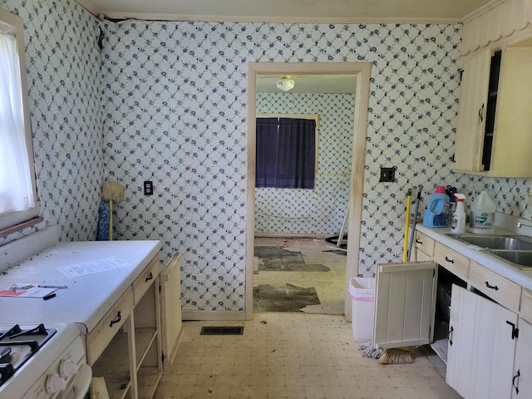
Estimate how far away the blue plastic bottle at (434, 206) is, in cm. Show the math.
Opposite edges: (440, 185), (434, 227)
Physical size ≈ 30.8 cm
Size in the image = √((440 - 434)² + (227 - 185)²) = 42 px
Focal length ≈ 350 px
Distance from the camera = focal length × physical size / size in the image = 350 × 30.8 / 42 = 256.7 cm
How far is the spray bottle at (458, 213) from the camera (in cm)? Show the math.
Opposite edges: (461, 193), (458, 233)
Physical size ≈ 27.0 cm
Size in the image = √((461 - 458)² + (233 - 193)²) = 40 px
Distance from the camera = focal length × physical size / size in the image = 350 × 27.0 / 40 = 236.2 cm
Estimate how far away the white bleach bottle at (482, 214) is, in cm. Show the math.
Opposite edges: (484, 190), (481, 233)
Physical size ≈ 29.8 cm
Size in the image = √((484 - 481)² + (233 - 190)²) = 43 px
Distance from the camera = focal length × physical size / size in the image = 350 × 29.8 / 43 = 242.6 cm
